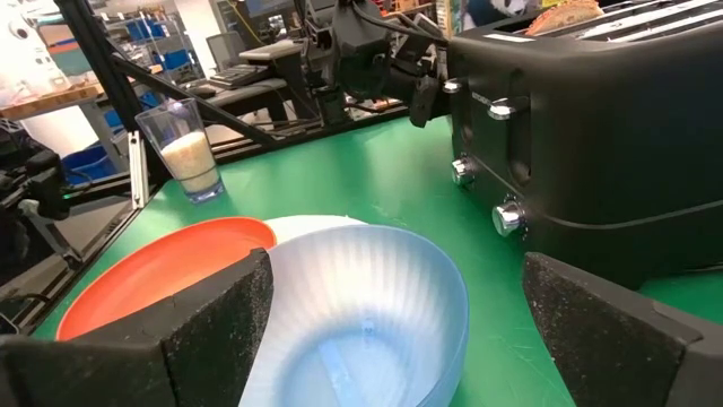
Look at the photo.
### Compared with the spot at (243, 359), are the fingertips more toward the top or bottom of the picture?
top

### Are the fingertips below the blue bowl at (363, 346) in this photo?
no

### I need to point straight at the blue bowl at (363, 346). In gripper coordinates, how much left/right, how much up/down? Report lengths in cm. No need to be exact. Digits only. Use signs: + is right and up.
[-1, -13]

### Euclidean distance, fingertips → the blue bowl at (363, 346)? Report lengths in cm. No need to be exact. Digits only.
17

